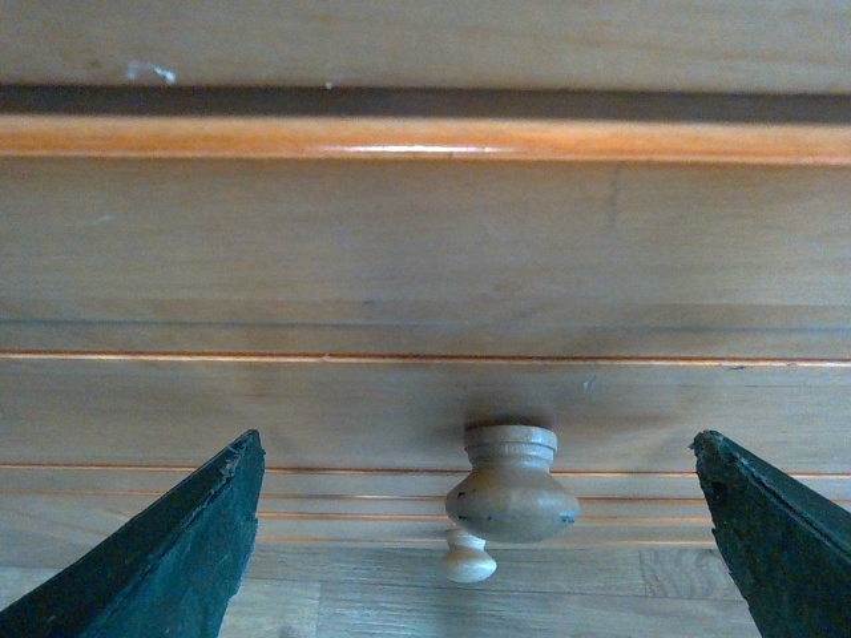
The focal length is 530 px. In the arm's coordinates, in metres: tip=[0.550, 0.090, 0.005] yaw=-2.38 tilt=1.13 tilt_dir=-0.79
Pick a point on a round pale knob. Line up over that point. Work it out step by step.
Round pale knob: pixel (466, 564)
Spot straight below the gripper: (468, 444)
Gap right in the image ≈ 0.003 m
Gap up in the image ≈ 0.004 m
Image right, in the arm's axes = (cos(yaw), sin(yaw)) = (cos(-2.38), sin(-2.38)) = (-0.724, -0.690)
Image up, in the arm's axes = (-sin(yaw), cos(yaw)) = (0.690, -0.724)
Move = gap right * image right + gap up * image up = 0.003 * (-0.724, -0.690) + 0.004 * (0.690, -0.724) = (0.001, -0.005) m
Goal = tip + move = (0.550, 0.090) + (0.001, -0.005) = (0.551, 0.085) m
Length of the move = sqrt(0.001^2 + (-0.005)^2) = 0.005 m
Lined up already (within 0.02 m)? 0.005 < 0.02, so yes
